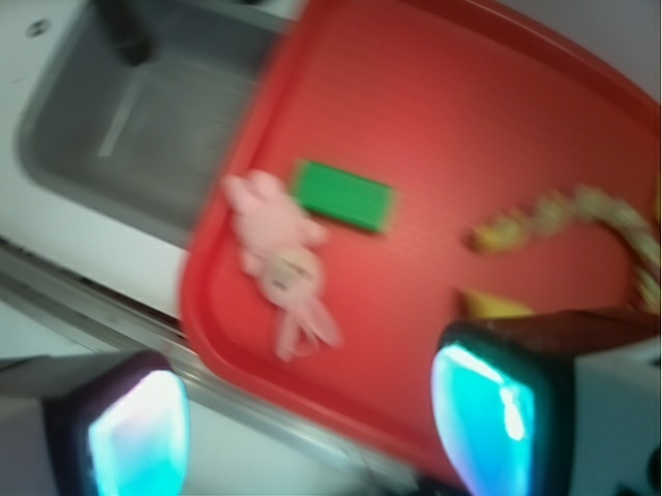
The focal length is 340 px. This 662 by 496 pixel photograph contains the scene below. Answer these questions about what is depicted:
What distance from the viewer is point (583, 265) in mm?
221

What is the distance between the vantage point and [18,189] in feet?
0.752

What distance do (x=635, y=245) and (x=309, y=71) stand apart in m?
0.257

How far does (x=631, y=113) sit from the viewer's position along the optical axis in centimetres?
22.7

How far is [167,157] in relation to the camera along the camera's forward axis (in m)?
0.231

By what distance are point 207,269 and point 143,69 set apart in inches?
6.05

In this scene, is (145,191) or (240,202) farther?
(145,191)

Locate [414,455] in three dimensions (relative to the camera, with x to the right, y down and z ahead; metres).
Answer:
(0.061, 0.123, 0.202)

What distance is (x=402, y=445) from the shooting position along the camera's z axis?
0.202 m

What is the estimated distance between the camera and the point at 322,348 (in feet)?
0.712

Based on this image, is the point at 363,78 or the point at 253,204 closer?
the point at 253,204

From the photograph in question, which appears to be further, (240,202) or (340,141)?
(340,141)

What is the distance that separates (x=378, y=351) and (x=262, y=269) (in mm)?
91

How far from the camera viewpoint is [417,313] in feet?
0.718

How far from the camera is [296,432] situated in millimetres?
214

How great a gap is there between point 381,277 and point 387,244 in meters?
0.022

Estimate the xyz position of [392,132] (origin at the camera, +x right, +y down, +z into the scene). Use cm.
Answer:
(5.3, -8.1, 22.8)

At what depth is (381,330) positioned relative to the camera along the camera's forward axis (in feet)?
0.715

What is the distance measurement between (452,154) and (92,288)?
0.259 meters

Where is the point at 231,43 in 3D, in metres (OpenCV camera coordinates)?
(-0.059, -0.149, 0.236)

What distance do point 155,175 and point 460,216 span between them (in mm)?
207
